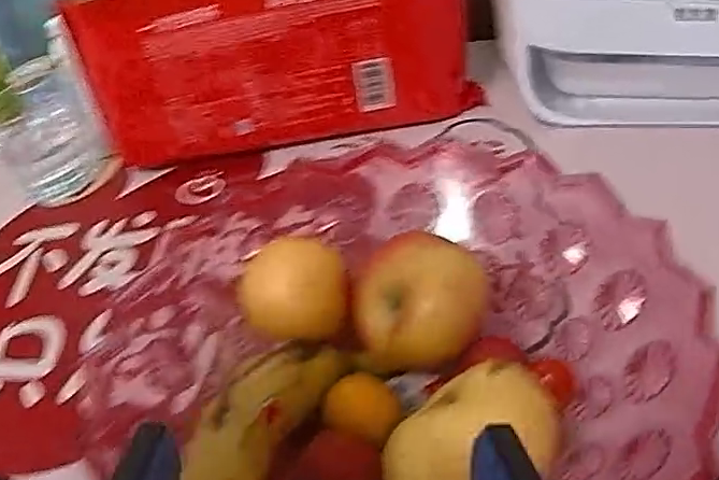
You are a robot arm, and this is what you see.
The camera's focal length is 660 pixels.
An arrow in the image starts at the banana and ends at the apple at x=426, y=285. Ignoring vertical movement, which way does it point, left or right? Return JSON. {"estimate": "right"}
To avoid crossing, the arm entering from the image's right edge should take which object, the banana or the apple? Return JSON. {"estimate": "the apple"}
